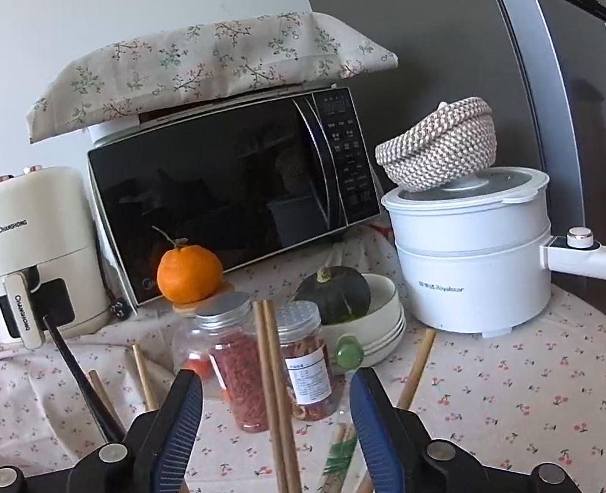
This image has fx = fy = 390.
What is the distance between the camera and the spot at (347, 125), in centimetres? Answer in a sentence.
The range from the camera to the spot at (347, 125) is 64.4 centimetres.
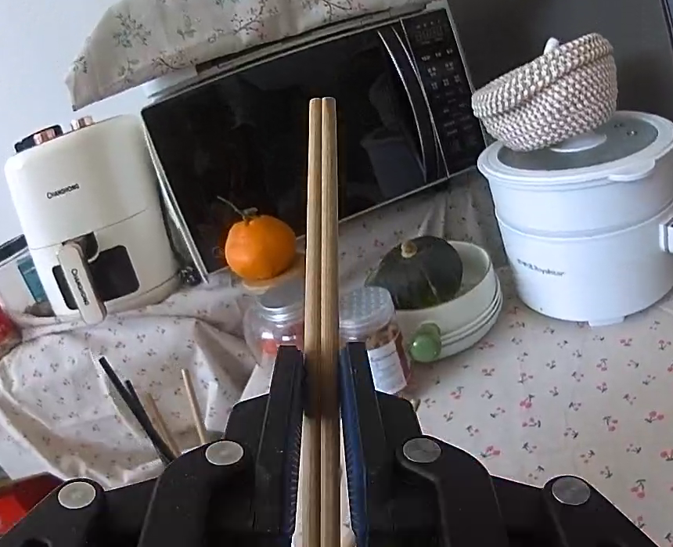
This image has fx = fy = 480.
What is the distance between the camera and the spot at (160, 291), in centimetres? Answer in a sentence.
The range from the camera to the spot at (160, 291) is 69.6 centimetres.
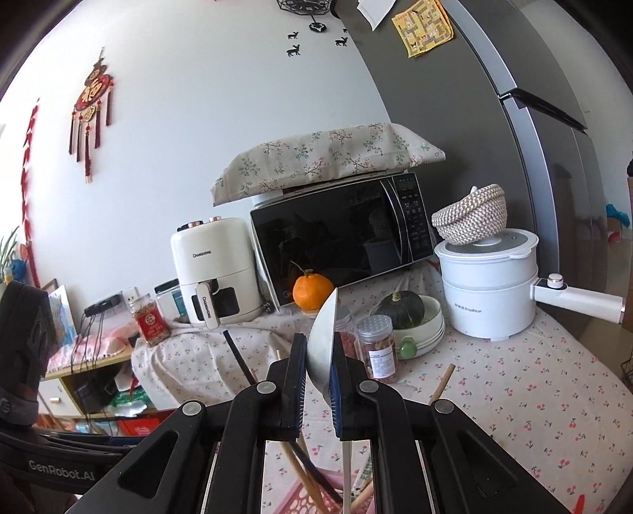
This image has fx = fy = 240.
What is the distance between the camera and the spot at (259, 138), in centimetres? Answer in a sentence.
The range from the camera to the spot at (259, 138) is 79.9 centimetres.
